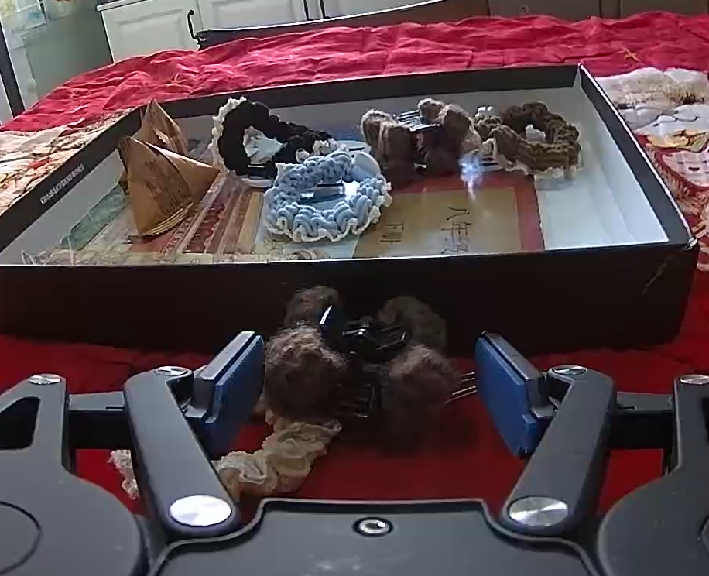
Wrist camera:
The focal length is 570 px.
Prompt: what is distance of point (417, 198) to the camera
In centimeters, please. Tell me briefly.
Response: About 28.9 centimetres.

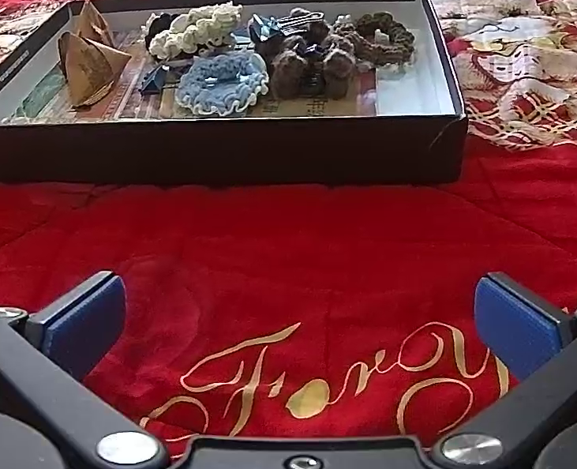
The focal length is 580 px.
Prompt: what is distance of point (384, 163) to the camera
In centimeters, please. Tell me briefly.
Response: About 30.9 centimetres.

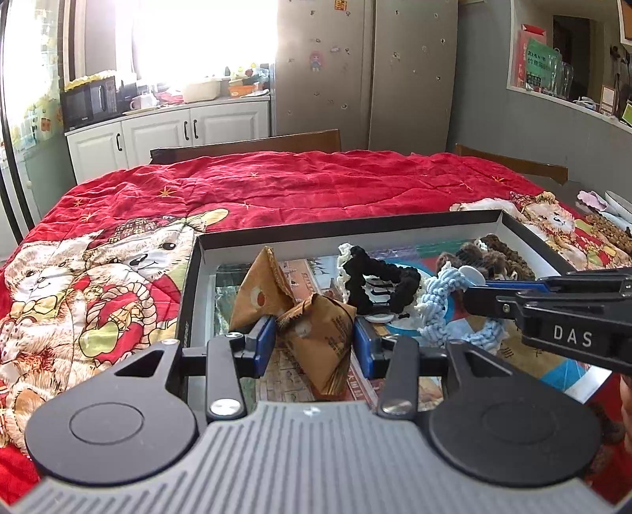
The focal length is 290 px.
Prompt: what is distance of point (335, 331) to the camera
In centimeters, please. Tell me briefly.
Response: About 13.0 centimetres.

